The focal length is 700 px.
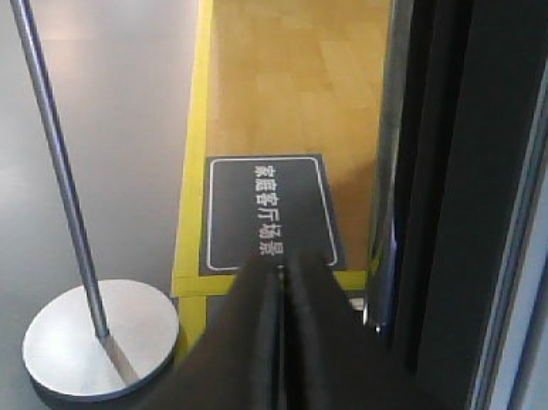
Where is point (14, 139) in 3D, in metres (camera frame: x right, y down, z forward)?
(-0.721, -0.183, 1.972)

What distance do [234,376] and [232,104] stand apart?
6.803ft

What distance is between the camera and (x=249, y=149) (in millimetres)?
1920

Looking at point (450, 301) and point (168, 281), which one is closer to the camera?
point (450, 301)

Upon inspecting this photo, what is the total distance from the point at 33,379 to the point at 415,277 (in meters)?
1.059

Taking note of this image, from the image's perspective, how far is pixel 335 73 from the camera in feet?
7.536

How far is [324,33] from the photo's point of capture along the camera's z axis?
2.571 metres

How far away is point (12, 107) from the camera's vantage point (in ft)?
6.984

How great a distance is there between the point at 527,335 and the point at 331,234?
4.125 ft

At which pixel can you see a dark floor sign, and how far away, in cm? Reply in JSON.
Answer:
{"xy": [269, 216], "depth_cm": 167.7}

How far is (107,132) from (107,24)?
822mm

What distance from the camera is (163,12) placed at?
108.33 inches

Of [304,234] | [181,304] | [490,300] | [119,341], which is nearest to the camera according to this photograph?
[490,300]

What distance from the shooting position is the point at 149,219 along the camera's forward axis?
1.683 meters

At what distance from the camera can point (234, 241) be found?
63.22 inches

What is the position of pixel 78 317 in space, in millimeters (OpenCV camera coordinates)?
(-366, 208, 1370)

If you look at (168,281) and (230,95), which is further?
(230,95)

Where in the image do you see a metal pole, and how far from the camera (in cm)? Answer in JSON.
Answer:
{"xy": [40, 85], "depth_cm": 100.3}

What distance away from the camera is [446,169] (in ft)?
1.149
